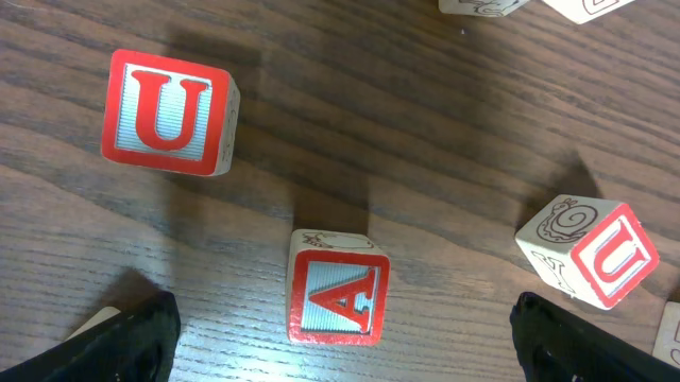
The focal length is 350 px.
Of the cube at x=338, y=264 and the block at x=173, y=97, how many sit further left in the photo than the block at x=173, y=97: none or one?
none

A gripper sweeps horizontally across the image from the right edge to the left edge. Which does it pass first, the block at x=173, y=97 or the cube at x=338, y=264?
the cube

